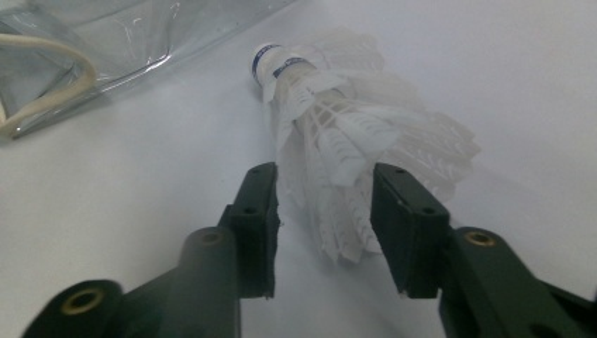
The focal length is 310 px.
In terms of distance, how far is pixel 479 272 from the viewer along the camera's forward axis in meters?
0.057

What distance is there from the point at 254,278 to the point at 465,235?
0.050 m

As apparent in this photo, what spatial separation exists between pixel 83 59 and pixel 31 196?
8.3 centimetres

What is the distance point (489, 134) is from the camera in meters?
0.152

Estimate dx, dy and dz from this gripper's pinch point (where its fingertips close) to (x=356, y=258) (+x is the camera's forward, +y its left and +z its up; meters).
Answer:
(0.006, -0.014, -0.028)

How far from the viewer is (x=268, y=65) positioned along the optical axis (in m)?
0.163

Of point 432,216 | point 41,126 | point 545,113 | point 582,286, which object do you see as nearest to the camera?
point 432,216

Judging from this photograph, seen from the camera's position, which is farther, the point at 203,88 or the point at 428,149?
the point at 203,88

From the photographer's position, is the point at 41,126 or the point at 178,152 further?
the point at 41,126

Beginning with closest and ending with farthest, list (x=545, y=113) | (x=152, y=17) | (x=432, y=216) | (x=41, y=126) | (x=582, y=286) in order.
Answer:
(x=432, y=216), (x=582, y=286), (x=545, y=113), (x=41, y=126), (x=152, y=17)

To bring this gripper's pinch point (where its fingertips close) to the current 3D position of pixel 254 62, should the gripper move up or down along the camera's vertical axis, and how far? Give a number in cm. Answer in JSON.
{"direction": "up", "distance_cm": 6.8}

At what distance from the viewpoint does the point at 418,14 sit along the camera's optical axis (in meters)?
0.217

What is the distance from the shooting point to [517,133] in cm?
15.1

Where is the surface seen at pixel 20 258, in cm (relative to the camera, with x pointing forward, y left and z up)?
(14.0, 12.8, -4.1)

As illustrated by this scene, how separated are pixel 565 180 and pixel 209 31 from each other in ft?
0.773

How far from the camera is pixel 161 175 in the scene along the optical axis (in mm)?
160

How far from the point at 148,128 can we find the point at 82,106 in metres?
0.058

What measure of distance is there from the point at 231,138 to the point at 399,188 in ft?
0.360

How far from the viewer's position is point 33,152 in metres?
0.178

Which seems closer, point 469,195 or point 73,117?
point 469,195

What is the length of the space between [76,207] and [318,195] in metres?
0.128

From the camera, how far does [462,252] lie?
2.47 inches

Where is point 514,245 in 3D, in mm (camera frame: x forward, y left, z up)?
(121, -86, -31)

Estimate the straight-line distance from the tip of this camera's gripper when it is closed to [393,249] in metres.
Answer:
0.038

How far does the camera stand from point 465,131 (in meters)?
0.152

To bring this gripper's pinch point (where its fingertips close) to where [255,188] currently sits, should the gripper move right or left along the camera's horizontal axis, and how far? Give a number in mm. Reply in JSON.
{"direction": "left", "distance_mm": 20}

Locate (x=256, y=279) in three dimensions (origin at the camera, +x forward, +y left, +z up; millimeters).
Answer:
(75, 10, -27)
